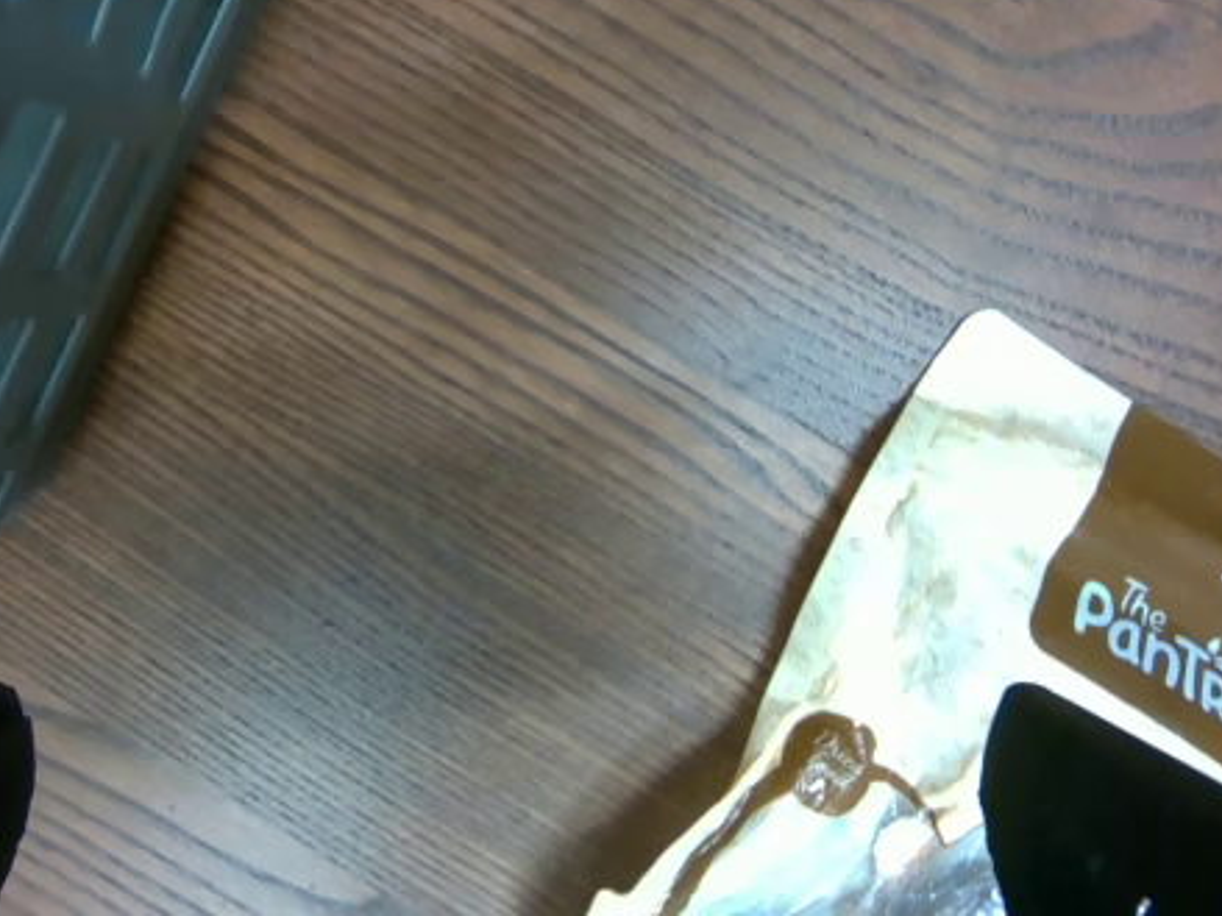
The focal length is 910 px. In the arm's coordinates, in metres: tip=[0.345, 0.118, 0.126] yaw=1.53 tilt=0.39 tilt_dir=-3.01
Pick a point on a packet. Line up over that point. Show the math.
Packet: pixel (1067, 558)
Going straight down, the gripper lands at: (523, 516)
Error right in the image ≈ 0.123 m
Error up in the image ≈ -0.003 m
Image right, in the arm's axes = (cos(yaw), sin(yaw)) = (cos(1.53), sin(1.53)) = (0.041, 0.999)
Image up, in the arm's axes = (-sin(yaw), cos(yaw)) = (-0.999, 0.041)
Move = error right × image right + error up × image up = 0.123 × (0.041, 0.999) + (-0.003) × (-0.999, 0.041) = (0.008, 0.123) m
New position = tip + move = (0.345, 0.118) + (0.008, 0.123) = (0.353, 0.241) m
Distance to move = √(0.008² + 0.123²) = 0.123 m
Lined up already (within 0.02 m)? 0.123 ≥ 0.02, so no
